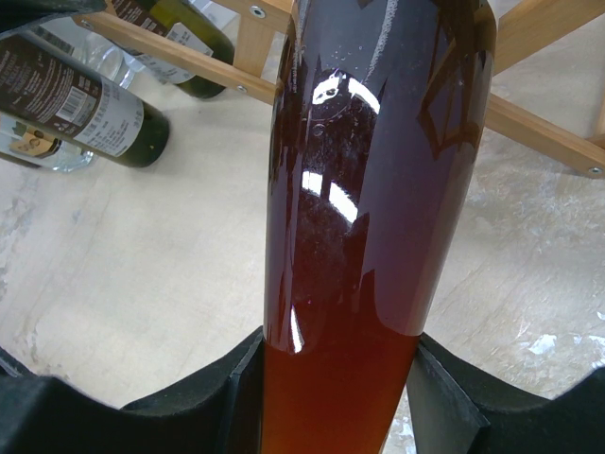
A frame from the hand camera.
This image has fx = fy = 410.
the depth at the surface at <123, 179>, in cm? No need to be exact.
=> 50
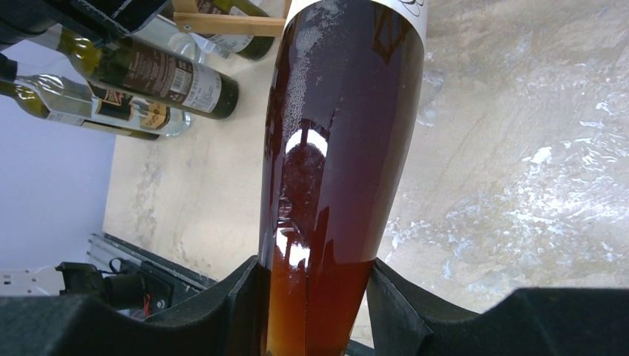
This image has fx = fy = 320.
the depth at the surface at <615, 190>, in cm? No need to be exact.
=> 23
